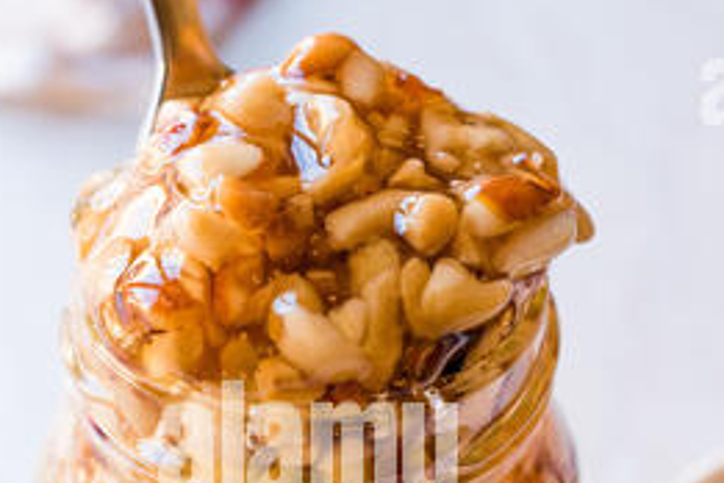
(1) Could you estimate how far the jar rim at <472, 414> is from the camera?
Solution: Approx. 359 millimetres
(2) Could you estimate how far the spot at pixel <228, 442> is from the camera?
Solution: Approx. 351 millimetres
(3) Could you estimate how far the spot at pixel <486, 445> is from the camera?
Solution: Approx. 365 millimetres
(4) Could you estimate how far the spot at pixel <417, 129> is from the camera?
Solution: Approx. 364 millimetres
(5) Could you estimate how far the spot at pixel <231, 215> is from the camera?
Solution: Approx. 346 millimetres
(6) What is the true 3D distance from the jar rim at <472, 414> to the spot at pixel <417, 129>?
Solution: Approx. 39 millimetres
